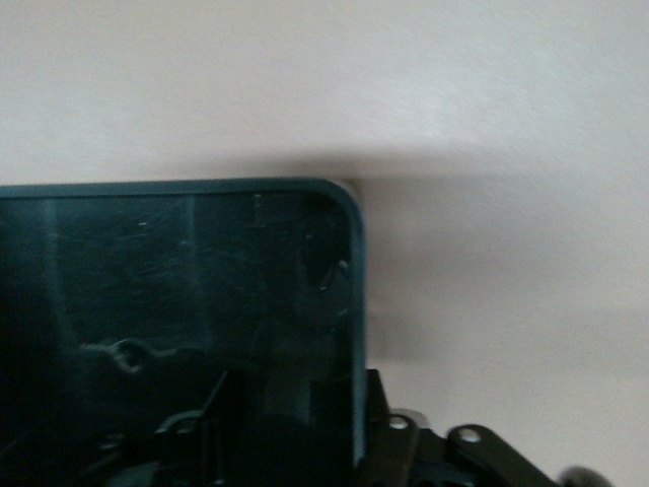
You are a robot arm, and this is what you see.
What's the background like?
It's a plain, pale off-white surface with a soft shadow on it.
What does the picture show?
A dark, glossy panel with a rounded corner and some black mechanical parts with screws sit in front of a plain, pale surface.
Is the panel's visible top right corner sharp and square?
No, that corner is rounded.
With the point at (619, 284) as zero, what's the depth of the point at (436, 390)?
around 0.031 m
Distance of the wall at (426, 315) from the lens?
around 0.215 m
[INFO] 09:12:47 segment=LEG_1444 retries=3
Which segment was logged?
LEG_1444
